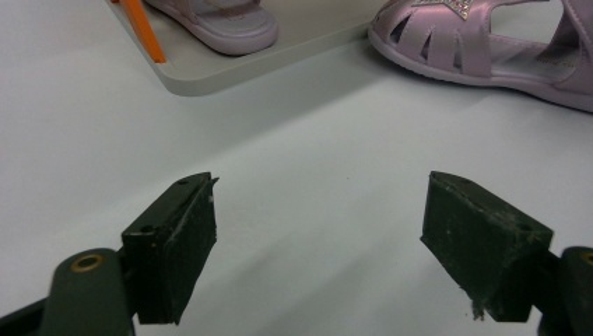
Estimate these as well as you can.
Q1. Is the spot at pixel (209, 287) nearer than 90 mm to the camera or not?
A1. no

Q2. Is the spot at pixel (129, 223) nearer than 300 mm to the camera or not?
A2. yes

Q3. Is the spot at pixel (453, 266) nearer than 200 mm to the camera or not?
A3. yes

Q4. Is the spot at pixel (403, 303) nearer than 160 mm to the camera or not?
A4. yes

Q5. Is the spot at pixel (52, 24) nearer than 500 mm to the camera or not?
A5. yes

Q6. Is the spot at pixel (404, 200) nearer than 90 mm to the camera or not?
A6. no

